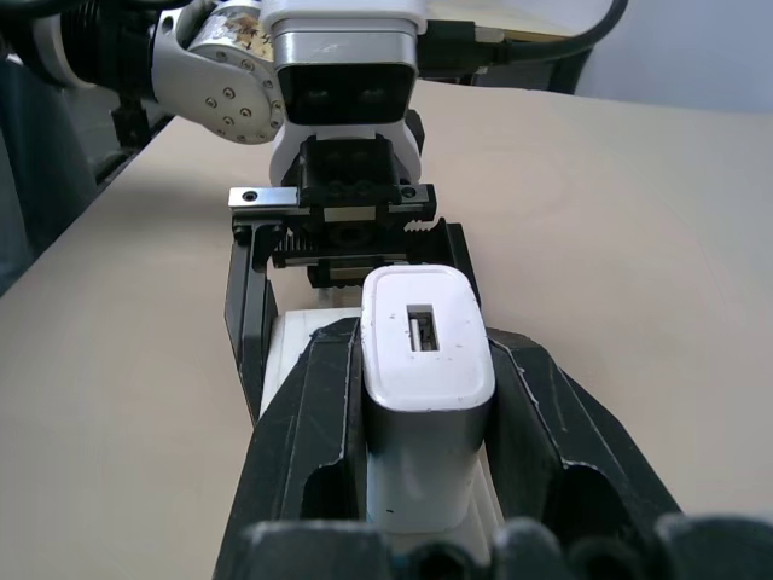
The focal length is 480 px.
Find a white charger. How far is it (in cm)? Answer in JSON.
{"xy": [425, 343], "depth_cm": 8.7}
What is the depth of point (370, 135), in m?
0.166
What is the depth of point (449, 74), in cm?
15.3
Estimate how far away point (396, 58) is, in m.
0.127
